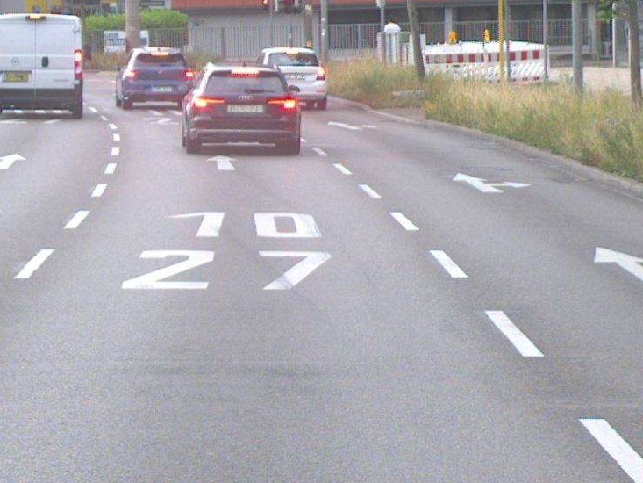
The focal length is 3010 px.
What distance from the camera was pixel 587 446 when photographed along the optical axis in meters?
12.8

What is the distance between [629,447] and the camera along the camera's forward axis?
12.8m

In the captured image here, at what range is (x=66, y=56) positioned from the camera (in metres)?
63.7

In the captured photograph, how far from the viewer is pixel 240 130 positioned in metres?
45.7

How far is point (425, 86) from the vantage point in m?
73.2

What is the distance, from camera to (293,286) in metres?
21.7
